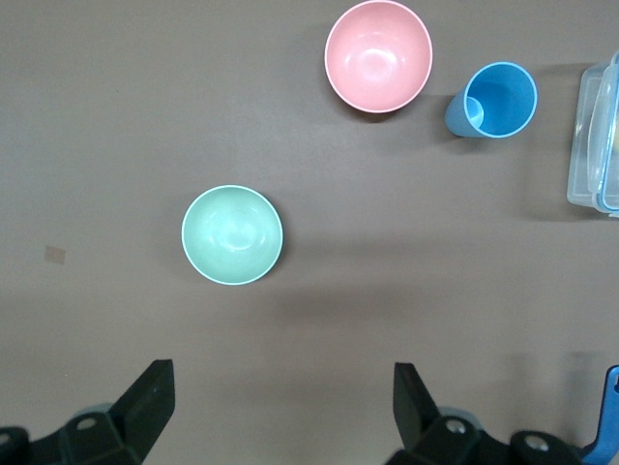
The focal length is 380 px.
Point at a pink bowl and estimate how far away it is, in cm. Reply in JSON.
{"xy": [379, 44], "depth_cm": 50.2}
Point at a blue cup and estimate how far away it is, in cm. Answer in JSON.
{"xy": [495, 106], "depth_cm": 49.4}
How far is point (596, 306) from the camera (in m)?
0.566
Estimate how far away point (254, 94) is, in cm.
52.8
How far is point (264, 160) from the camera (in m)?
0.543
